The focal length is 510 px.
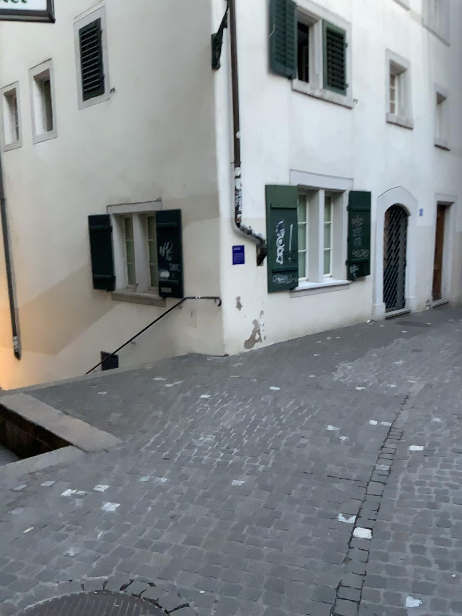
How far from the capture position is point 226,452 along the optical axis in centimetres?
394

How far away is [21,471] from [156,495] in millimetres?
1171

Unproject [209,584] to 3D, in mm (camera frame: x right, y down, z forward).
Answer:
(-93, 1274, 2305)

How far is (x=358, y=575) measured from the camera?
240 cm

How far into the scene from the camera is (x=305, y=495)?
127 inches

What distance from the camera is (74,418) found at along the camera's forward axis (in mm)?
4848

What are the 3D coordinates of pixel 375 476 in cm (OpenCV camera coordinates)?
(100, 120, 352)

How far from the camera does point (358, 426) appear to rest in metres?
4.53

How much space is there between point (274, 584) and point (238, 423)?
2.28m

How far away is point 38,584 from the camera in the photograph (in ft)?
7.42

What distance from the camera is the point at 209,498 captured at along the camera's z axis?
3.18m

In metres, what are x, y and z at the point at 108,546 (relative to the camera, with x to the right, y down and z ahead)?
(-0.62, 1.25, 2.61)

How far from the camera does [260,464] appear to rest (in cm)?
371

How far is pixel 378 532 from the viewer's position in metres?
2.80
